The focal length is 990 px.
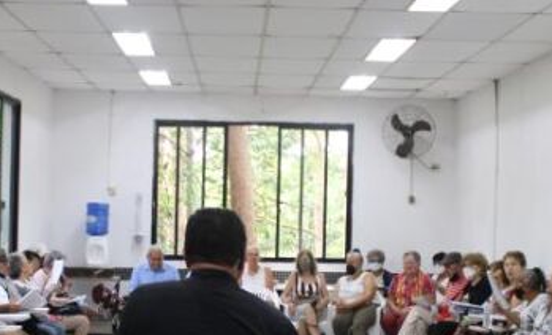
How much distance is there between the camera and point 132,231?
525 inches

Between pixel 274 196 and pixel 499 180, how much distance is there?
3.32 metres

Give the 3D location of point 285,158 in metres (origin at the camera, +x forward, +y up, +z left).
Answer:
(13.69, 0.11, -0.12)

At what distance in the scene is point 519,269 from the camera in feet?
30.3

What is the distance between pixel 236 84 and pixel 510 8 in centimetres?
528

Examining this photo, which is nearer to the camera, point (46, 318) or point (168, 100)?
point (46, 318)

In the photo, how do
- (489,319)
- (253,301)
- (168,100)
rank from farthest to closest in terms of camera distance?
(168,100)
(489,319)
(253,301)

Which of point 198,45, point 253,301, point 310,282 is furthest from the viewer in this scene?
point 310,282

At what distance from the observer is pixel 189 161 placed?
45.3ft

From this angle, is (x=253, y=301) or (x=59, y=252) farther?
(x=59, y=252)

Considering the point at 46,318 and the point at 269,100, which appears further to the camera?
the point at 269,100

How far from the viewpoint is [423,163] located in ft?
44.6

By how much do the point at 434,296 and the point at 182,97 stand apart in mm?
4599

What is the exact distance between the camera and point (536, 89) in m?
10.3

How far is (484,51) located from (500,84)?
201 centimetres

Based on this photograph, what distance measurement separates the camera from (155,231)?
44.2 feet

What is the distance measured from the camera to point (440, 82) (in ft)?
39.1

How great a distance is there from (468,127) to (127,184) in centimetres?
457

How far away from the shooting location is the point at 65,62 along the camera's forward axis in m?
10.9

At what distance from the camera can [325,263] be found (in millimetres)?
13589

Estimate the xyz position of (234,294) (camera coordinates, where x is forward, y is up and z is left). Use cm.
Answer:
(234, -30, 10)

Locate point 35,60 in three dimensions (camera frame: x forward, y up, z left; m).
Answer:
(10.85, 1.17, 2.64)

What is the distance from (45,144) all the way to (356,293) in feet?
15.3
